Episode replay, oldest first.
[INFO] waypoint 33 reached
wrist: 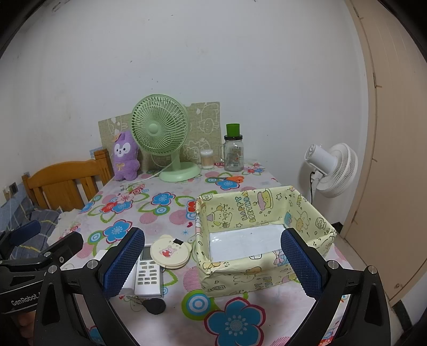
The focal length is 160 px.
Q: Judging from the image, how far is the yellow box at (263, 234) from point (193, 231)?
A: 6.0 inches
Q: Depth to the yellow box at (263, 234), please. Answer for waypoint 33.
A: 12.2 inches
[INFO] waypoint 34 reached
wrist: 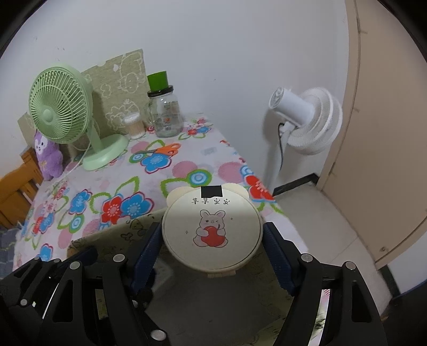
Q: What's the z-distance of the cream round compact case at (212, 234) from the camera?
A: 4.2 inches
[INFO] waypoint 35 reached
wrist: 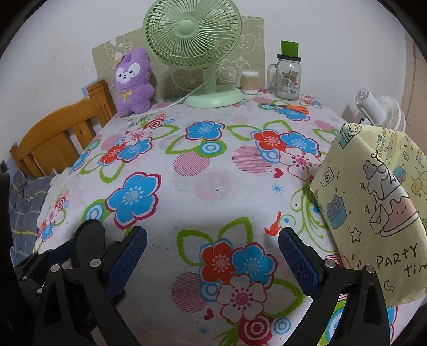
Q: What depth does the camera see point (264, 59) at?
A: 16.6 inches
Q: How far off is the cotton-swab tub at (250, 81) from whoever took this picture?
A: 16.5 inches
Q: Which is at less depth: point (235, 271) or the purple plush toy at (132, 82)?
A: point (235, 271)
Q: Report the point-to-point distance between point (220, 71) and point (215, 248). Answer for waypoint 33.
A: 26.8 inches
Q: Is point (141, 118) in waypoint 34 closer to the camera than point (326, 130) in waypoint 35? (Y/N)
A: N
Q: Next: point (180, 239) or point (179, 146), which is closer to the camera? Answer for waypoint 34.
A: point (180, 239)
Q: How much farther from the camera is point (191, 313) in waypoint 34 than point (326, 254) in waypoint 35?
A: 0.8 inches
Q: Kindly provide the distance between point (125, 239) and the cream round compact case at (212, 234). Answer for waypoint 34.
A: 3.6 inches
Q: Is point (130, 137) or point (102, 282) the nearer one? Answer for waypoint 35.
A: point (102, 282)
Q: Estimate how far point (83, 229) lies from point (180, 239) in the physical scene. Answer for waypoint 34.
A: 10.7 inches
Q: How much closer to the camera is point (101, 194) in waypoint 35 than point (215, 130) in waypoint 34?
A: 9.2 inches
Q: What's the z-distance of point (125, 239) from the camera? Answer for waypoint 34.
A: 5.4 inches
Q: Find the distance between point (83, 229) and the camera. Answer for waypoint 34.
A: 9.4 inches
